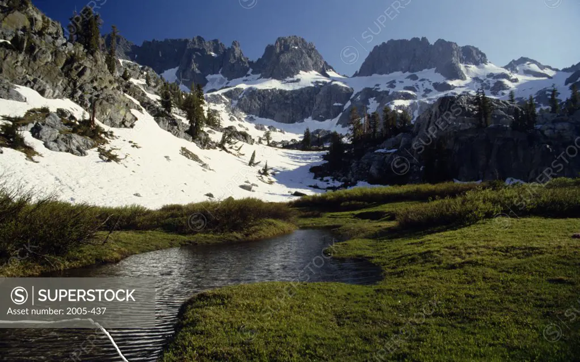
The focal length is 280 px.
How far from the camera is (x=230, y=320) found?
918cm

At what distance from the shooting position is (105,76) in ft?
232

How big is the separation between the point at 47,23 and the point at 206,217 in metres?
78.6

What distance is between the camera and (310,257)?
20.5 metres

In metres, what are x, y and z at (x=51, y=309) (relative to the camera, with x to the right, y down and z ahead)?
(-9.08, 4.90, 10.64)

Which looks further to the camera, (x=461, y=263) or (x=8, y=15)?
(x=8, y=15)

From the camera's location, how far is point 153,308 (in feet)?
37.5

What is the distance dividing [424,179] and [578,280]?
206 feet

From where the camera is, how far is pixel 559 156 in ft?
226

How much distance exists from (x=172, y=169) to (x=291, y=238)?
127ft

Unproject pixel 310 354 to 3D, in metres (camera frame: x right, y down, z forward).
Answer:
(0.53, 4.49, 7.24)

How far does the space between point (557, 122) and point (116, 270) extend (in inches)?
4179

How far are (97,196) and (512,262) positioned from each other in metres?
43.4

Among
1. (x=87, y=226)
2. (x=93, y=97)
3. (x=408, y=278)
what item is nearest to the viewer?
(x=408, y=278)

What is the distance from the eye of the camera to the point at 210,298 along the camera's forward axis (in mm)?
11344

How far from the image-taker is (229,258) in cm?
2039

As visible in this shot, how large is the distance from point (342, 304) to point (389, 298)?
5.92 ft

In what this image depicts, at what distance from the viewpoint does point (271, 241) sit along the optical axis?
27.6 meters

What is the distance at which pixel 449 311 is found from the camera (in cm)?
862

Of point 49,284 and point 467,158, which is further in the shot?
point 467,158

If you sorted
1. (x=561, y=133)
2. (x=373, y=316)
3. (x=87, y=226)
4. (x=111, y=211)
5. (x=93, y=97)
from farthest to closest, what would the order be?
(x=561, y=133)
(x=93, y=97)
(x=111, y=211)
(x=87, y=226)
(x=373, y=316)

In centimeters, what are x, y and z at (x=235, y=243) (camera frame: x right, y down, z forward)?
(-524, 591, 2658)

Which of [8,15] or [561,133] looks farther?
[561,133]
